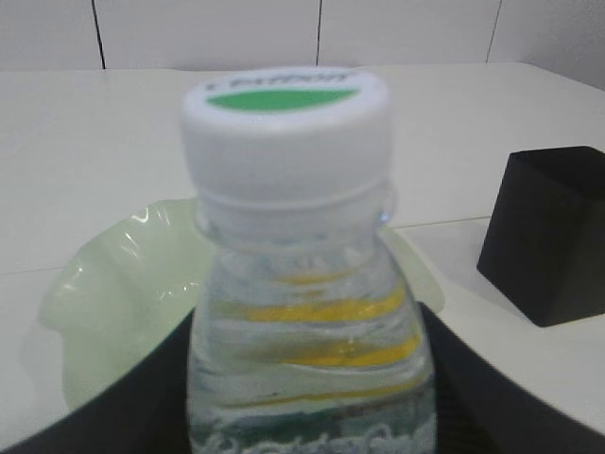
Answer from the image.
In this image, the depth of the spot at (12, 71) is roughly 81 cm.
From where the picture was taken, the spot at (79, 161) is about 52 cm away.
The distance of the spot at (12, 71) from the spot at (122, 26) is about 20 cm.
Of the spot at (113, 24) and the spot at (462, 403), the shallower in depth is the spot at (462, 403).
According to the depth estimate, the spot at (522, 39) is 105 cm from the camera.
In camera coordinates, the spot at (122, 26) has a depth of 82 cm.
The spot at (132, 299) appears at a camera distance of 30 cm.
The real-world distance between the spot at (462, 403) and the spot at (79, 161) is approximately 53 cm.
